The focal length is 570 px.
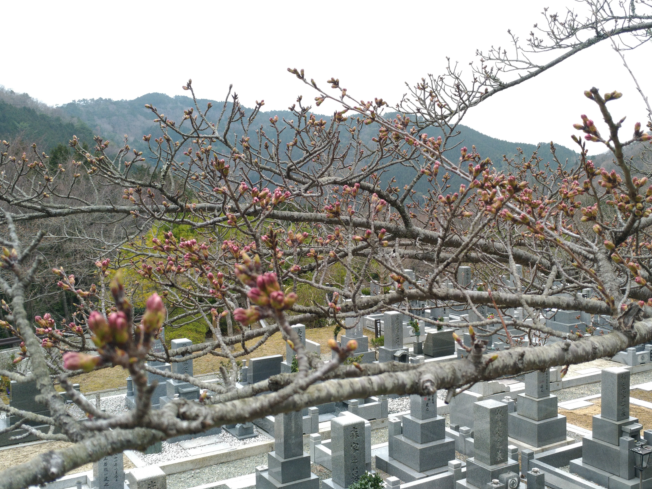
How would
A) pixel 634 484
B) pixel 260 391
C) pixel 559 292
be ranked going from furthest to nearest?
pixel 634 484 → pixel 559 292 → pixel 260 391

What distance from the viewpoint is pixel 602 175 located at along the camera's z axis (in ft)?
8.67

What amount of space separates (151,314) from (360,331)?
1731 centimetres

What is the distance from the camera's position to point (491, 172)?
15.2 feet

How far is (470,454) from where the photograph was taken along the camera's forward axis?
35.5 ft

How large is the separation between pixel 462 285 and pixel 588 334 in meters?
1.03

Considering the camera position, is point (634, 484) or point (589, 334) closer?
point (589, 334)

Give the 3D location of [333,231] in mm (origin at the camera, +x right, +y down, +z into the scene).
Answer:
(77, -133, 5826)

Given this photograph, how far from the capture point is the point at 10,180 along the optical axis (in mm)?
9809

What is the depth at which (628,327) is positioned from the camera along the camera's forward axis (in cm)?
291

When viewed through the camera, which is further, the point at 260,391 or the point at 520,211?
the point at 520,211

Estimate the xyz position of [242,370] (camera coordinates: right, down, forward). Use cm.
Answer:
(-226, 344, 1573)

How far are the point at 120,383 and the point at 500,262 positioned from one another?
15443mm

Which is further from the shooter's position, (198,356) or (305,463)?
(305,463)

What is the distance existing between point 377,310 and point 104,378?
1685 cm

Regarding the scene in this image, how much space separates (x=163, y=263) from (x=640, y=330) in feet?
11.1

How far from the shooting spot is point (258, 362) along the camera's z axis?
14.4 m

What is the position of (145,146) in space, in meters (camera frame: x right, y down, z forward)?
(-16.09, -8.78, 52.02)

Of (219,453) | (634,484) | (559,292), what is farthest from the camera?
(219,453)

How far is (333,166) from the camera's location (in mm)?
8378

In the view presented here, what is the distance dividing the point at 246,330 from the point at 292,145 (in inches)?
85.2

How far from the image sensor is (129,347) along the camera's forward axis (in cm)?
125

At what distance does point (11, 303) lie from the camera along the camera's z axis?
2272 millimetres
